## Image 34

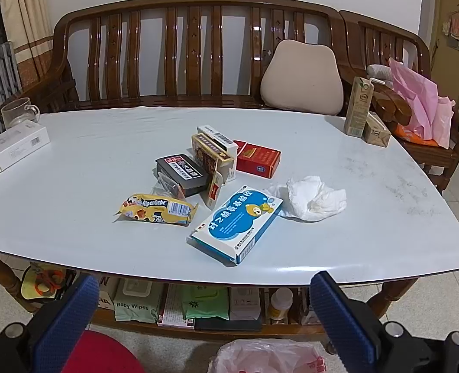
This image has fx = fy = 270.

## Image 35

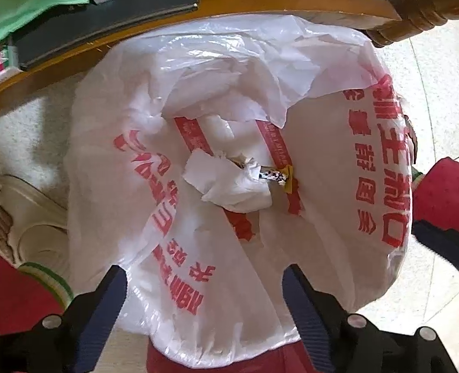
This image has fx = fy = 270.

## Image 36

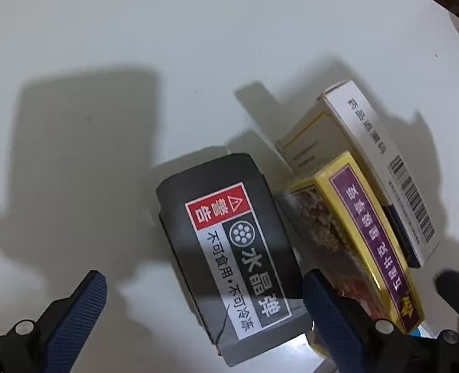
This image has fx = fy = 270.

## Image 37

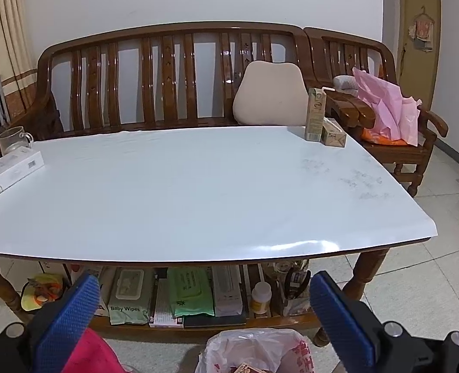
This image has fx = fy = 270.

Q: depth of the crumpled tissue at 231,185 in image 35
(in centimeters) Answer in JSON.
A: {"result_cm": 34}
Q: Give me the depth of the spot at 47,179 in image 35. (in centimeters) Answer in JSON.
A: {"result_cm": 33}
